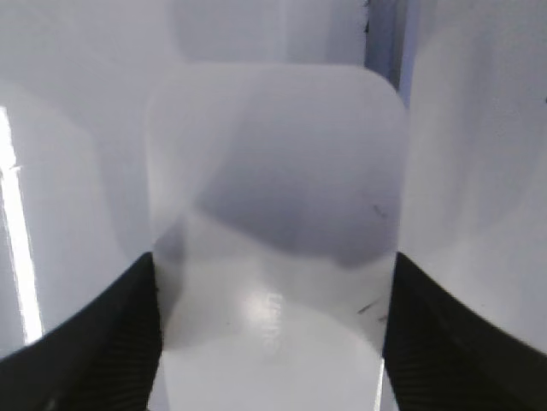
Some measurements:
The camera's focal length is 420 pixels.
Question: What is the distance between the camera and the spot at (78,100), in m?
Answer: 0.158 m.

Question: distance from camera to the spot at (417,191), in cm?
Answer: 17.9 cm.

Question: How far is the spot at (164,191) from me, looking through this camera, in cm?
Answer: 10.2 cm.

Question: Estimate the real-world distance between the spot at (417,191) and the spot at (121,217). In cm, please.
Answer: 12.4 cm.

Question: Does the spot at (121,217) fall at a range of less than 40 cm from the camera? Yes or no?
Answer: Yes.

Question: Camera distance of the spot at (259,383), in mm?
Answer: 118 mm.

